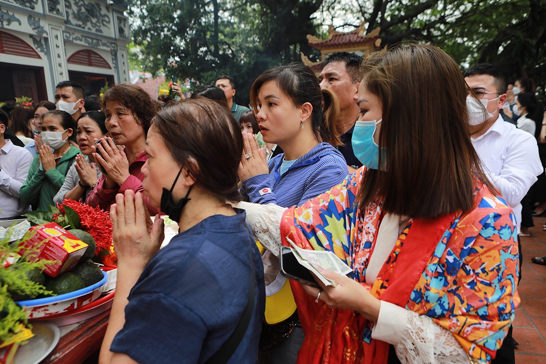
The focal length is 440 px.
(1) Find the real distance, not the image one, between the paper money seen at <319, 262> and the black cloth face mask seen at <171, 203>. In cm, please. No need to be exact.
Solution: Around 31 cm.
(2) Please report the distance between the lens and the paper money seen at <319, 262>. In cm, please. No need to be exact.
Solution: Around 85 cm.
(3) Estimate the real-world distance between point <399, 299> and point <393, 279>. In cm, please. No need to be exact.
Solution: Around 4 cm.
